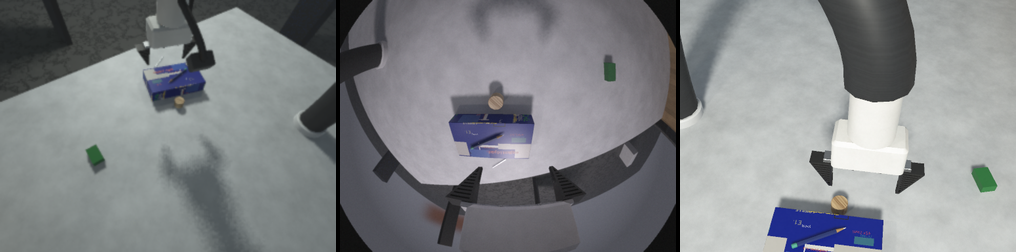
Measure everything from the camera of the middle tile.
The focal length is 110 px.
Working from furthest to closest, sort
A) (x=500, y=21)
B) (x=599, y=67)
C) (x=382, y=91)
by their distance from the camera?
1. (x=382, y=91)
2. (x=599, y=67)
3. (x=500, y=21)

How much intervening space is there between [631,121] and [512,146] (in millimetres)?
445

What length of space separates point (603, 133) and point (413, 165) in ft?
2.58

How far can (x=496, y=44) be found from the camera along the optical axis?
0.571 ft

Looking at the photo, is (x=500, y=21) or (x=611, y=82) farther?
(x=611, y=82)

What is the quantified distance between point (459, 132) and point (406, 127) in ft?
0.78

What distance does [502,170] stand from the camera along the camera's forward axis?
1.188ft

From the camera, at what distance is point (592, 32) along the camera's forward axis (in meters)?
0.14

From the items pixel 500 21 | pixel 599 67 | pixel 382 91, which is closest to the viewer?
pixel 500 21

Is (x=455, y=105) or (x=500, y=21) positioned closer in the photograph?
(x=500, y=21)

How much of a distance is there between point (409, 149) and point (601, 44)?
2.295 ft

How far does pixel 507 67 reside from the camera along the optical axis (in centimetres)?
19.9

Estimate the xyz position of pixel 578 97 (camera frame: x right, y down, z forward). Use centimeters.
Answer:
(15.9, -6.5, 22.2)

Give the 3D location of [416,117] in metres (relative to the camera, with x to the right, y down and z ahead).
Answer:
(-0.269, -0.025, 0.260)

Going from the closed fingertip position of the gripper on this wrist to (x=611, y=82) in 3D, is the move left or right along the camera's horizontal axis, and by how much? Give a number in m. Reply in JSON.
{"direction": "right", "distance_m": 0.250}

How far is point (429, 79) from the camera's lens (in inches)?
8.11

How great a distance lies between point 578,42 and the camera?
15.8cm

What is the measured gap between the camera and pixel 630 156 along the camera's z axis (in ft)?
3.94

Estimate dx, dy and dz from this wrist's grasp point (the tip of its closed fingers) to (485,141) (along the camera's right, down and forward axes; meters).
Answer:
(-0.059, -0.023, 0.095)

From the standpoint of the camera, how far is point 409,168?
1.393 feet

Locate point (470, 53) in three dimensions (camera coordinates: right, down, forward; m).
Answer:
(-0.073, -0.139, 0.183)

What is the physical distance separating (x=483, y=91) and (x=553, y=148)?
240mm

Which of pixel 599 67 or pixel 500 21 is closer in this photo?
pixel 500 21

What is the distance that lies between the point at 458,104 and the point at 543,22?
0.25 metres

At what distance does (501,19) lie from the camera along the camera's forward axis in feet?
0.48

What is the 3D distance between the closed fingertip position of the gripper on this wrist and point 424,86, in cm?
26.8
